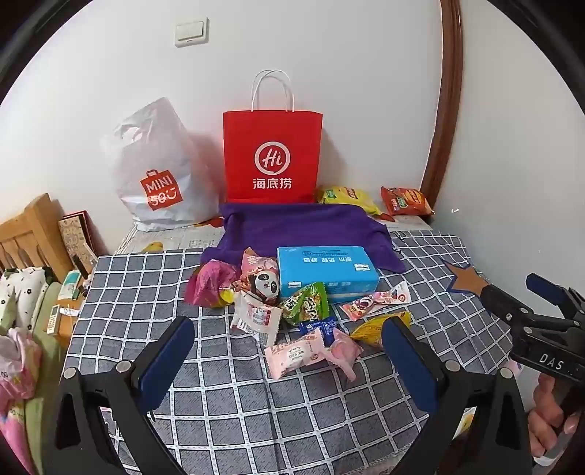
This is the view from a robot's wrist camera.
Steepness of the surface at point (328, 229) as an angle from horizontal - 1 degree
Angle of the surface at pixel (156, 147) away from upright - 15 degrees
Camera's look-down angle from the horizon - 34 degrees
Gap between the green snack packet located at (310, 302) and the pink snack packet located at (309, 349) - 19mm
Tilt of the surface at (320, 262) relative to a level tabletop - 5 degrees
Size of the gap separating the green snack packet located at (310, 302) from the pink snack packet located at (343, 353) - 26mm
